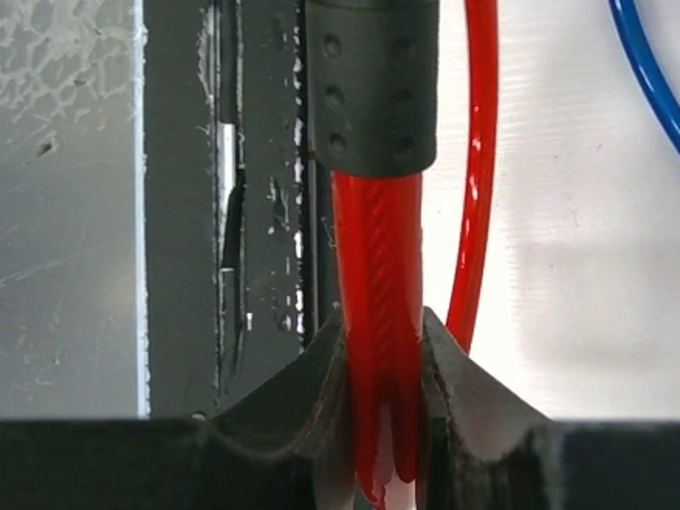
Question: Which one's nearer, the point at 76,223 or the point at 350,134?
Answer: the point at 350,134

Question: State how much farther from the camera the point at 214,239 is than the point at 389,41.
Answer: 34.2cm

Question: How far into the scene is the point at 37,126, counting from the camera?
Answer: 47.3cm

Question: how far between the point at 214,239 and the point at 389,41
Answer: 35.3cm

